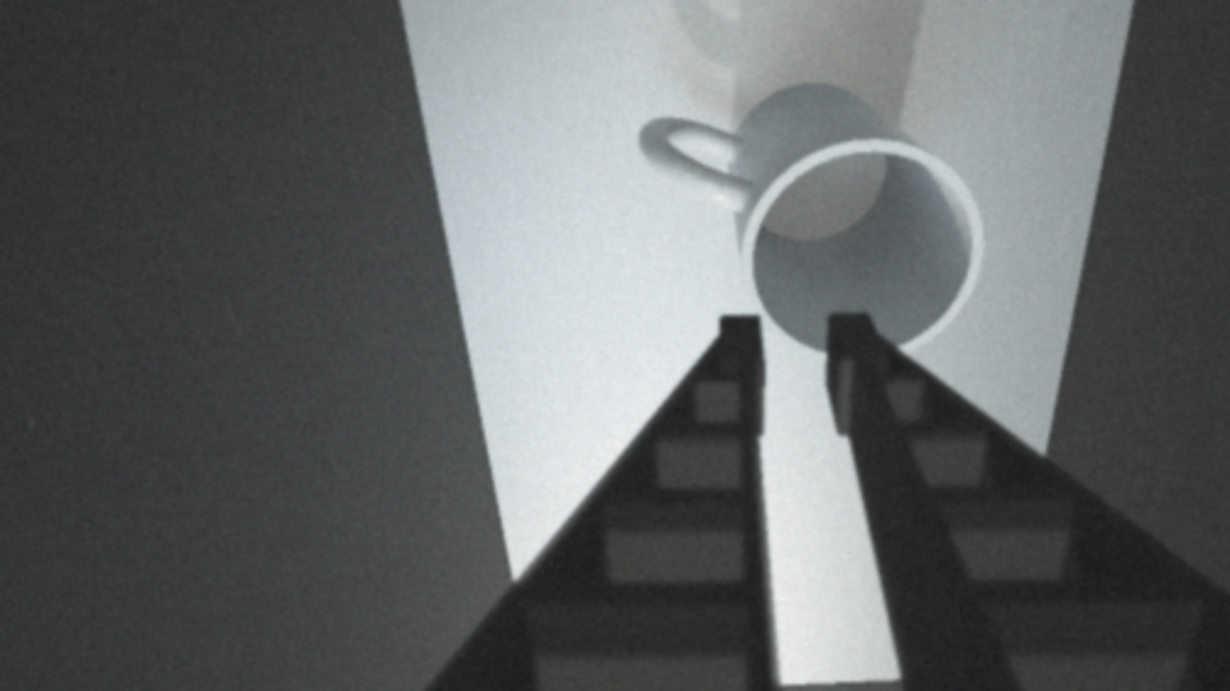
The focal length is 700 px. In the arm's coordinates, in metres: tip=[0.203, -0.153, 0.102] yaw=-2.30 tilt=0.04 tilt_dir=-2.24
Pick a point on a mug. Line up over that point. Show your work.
Mug: pixel (831, 214)
Going straight down, the gripper lands at: (737, 122)
Offset right in the image ≈ 0.040 m
Offset up in the image ≈ -0.039 m
Image right, in the arm's axes = (cos(yaw), sin(yaw)) = (cos(-2.30), sin(-2.30)) = (-0.666, -0.746)
Image up, in the arm's axes = (-sin(yaw), cos(yaw)) = (0.746, -0.666)
Move = offset right × image right + offset up × image up = 0.040 × (-0.666, -0.746) + (-0.039) × (0.746, -0.666) = (-0.056, -0.004) m
Target = tip + move = (0.203, -0.153) + (-0.056, -0.004) = (0.147, -0.157) m
Length of the move = √((-0.056)² + (-0.004)²) = 0.056 m
Lined up before the move (within 0.02 m)? 0.056 ≥ 0.02, so no
